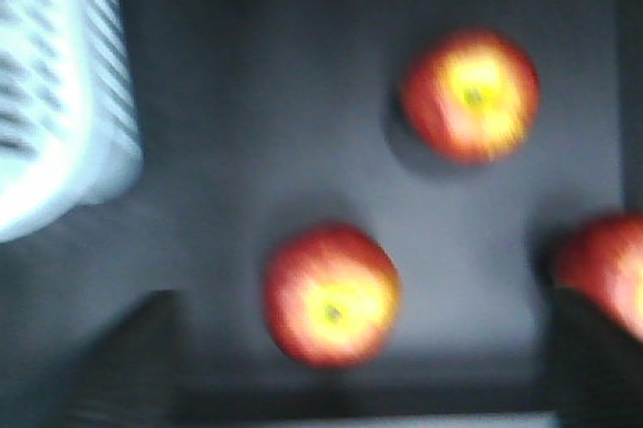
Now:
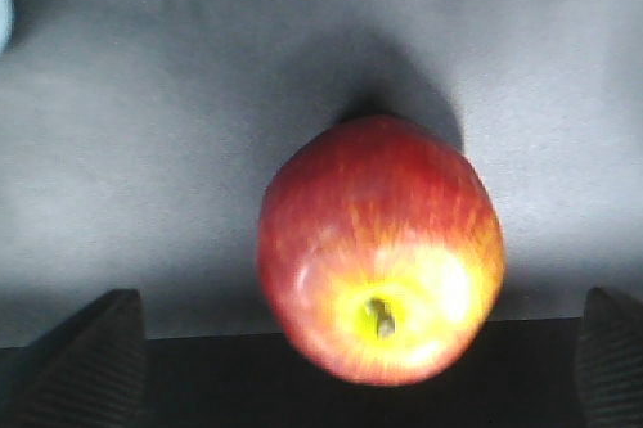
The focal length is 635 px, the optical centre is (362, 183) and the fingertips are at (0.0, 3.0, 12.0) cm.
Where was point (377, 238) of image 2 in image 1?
[339, 266]
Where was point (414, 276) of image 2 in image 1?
[355, 289]
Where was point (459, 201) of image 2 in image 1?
[380, 259]
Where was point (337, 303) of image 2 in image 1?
[312, 302]
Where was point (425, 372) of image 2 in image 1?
[354, 350]
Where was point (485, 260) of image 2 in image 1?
[391, 290]
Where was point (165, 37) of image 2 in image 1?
[216, 187]
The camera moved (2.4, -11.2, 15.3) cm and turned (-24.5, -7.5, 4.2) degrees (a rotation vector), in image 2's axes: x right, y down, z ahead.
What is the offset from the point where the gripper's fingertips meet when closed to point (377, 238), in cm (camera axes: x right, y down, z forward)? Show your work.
Match in image 1: (339, 266)
Lens distortion: small
Corrected for the turn = (339, 266) rotated by (24.5, 7.5, -4.2) degrees = (420, -14)
Shift in y = -14 - 238 = -252 px
Pixels from centre = -14 - 183 = -197 px
Depth = (focal length × move down - pixels from centre × move ahead) / shift = (635 × (-11.2) - (-197) × 15.3) / (-252) = (-7112 - (-3014.1)) / (-252) = -4097.9 / (-252) = 16.3 cm
Right of the camera = (x - centre x) × depth / focal length = (377 - 362) × 16.3 / 635 = 0.4 cm
Down from the camera = (y - centre y) × depth / focal length = (238 - 183) × 16.3 / 635 = 1.4 cm
From the fingertips = (right, down, depth) - fingertips = (0.4, 1.4, 16.3) - (0.0, 3.0, 12.0) = (0.4, -1.6, 4.3) cm
Would closing now pinch that exact spot? no
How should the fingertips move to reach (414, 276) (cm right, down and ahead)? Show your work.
Match in image 1: (355, 289)
Lens distortion: small
Corrected for the turn = (355, 289) rotated by (24.5, 7.5, -4.2) degrees = (438, 9)
Shift in y = 9 - 276 = -267 px
Pixels from centre = 9 - 183 = -174 px
Depth = (focal length × move down - pixels from centre × move ahead) / shift = (635 × (-11.2) - (-174) × 15.3) / (-267) = (-7112 - (-2662.2)) / (-267) = -4449.8 / (-267) = 16.7 cm
Right of the camera = (x - centre x) × depth / focal length = (414 - 362) × 16.7 / 635 = 1.4 cm
Down from the camera = (y - centre y) × depth / focal length = (276 - 183) × 16.7 / 635 = 2.4 cm
From the fingertips = (right, down, depth) - fingertips = (1.4, 2.4, 16.7) - (0.0, 3.0, 12.0) = (1.4, -0.6, 4.7) cm
Would closing now pinch that exact spot? no
